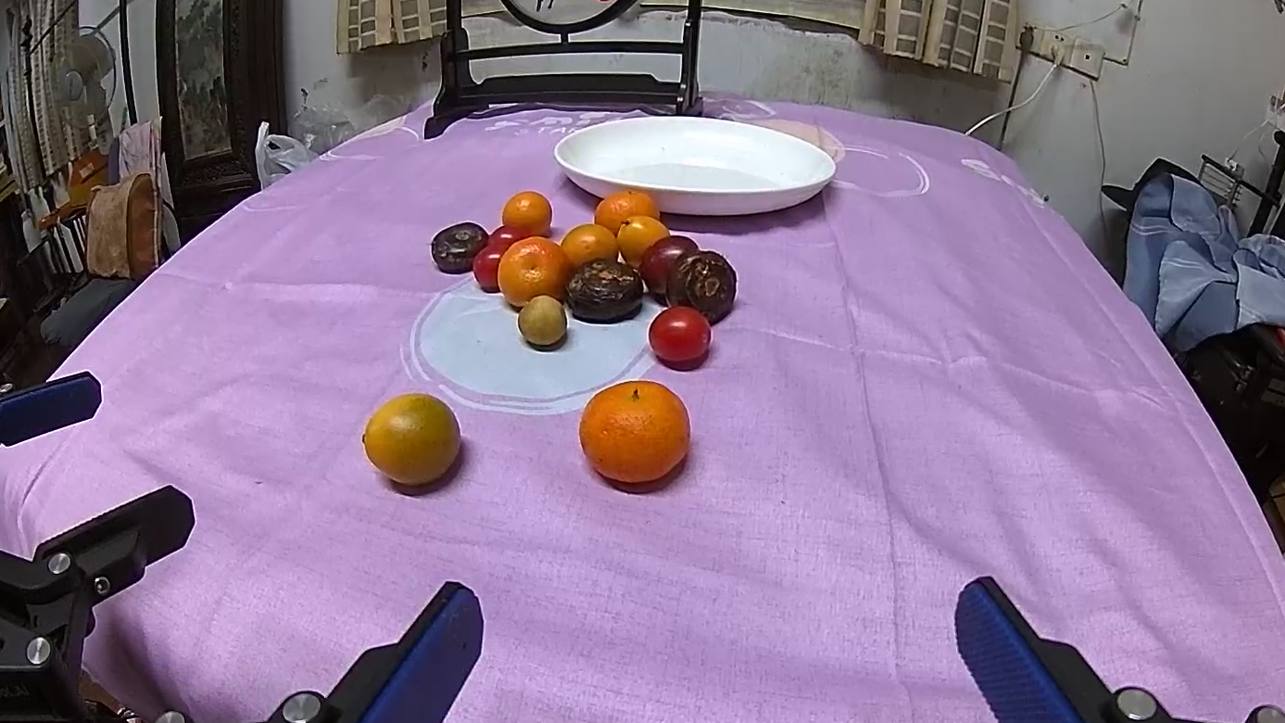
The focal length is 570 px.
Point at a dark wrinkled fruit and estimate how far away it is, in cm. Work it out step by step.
Location: (602, 292)
Endpoints: (566, 291), (644, 291)
Size in pixels = 644 − 566 = 78 px
Real size ≈ 4.4 cm
Depth = focal length × real size ÷ size in pixels = 570 × 4.4 ÷ 78 = 32.2 cm
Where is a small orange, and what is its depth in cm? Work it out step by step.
Location: (634, 425)
Endpoints: (579, 431), (689, 431)
Size in pixels = 689 − 579 = 110 px
Real size ≈ 4.3 cm
Depth = focal length × real size ÷ size in pixels = 570 × 4.3 ÷ 110 = 22.3 cm
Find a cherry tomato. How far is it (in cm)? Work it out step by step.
Location: (680, 334)
Endpoints: (648, 337), (711, 337)
Size in pixels = 711 − 648 = 63 px
Real size ≈ 3.1 cm
Depth = focal length × real size ÷ size in pixels = 570 × 3.1 ÷ 63 = 28.0 cm
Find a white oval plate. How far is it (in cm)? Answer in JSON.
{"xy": [700, 166], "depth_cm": 51.8}
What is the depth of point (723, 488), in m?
0.228
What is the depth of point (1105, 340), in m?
0.345
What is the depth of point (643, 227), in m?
0.339
